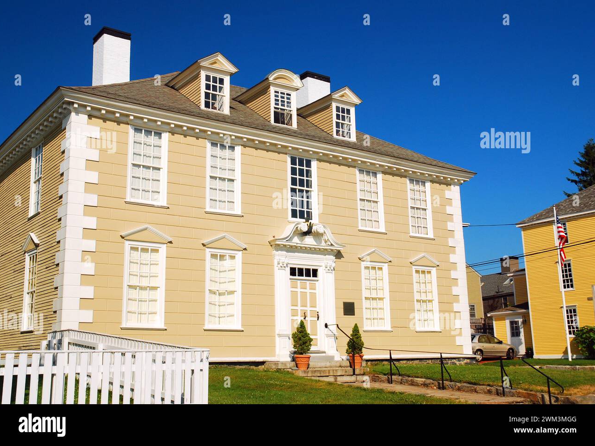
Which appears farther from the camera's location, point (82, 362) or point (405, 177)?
point (405, 177)

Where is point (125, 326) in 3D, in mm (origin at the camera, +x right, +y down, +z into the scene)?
(-4648, 2804, 16281)

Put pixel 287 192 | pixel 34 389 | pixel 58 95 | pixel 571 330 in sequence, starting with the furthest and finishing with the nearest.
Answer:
pixel 571 330 → pixel 287 192 → pixel 58 95 → pixel 34 389

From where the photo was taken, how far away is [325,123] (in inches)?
926

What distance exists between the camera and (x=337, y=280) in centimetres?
2063

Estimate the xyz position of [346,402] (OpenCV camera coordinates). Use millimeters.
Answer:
(967, 3567, 12008)

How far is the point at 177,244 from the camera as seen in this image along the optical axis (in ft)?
58.0

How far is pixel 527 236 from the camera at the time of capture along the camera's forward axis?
39969 mm

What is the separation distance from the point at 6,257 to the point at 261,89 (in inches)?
418

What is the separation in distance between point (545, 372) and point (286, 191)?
10075 mm

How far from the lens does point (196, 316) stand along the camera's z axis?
57.6 feet

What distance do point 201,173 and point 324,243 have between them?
483 centimetres

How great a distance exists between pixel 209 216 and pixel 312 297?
14.7ft

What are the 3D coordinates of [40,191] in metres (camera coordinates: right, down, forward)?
(-7.82, -0.97, 18.36)

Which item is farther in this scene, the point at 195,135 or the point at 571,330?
the point at 571,330

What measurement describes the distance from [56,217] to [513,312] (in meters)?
35.4

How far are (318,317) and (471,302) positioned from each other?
36546mm

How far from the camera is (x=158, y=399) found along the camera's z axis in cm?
835

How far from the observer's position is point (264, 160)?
2008 centimetres

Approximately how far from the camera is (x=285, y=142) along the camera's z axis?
20375mm

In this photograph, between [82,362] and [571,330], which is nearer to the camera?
[82,362]

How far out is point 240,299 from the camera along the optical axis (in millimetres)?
18469

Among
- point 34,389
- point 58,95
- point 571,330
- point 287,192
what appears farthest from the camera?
point 571,330
